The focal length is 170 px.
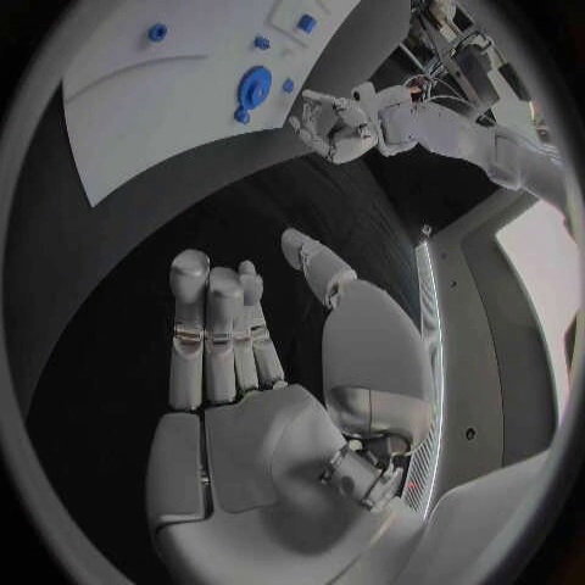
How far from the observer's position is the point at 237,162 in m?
0.323

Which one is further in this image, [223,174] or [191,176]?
[223,174]

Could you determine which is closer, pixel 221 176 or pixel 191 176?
pixel 191 176

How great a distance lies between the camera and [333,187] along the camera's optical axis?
4.298ft

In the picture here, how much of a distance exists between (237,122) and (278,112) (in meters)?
0.119

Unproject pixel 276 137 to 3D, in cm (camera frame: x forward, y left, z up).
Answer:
(36.3, 3.1, 32.9)

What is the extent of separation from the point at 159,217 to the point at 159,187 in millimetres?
57

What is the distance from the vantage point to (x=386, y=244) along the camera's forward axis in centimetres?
165.7

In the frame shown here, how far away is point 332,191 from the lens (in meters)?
1.265

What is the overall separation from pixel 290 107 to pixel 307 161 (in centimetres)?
107.2

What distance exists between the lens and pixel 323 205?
1132mm

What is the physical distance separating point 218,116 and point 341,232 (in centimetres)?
112.1

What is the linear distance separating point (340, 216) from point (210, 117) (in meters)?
1.214

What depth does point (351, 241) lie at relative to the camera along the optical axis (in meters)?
1.205

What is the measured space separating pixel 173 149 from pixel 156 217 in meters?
0.112

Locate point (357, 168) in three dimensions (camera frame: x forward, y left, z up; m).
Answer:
(1.861, -0.938, 1.327)

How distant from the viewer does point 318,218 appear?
1.054 metres

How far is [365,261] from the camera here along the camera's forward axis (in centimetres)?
124.7

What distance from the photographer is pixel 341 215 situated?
1.242 meters

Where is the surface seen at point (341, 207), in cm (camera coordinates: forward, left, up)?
(127.3, -45.4, 56.8)
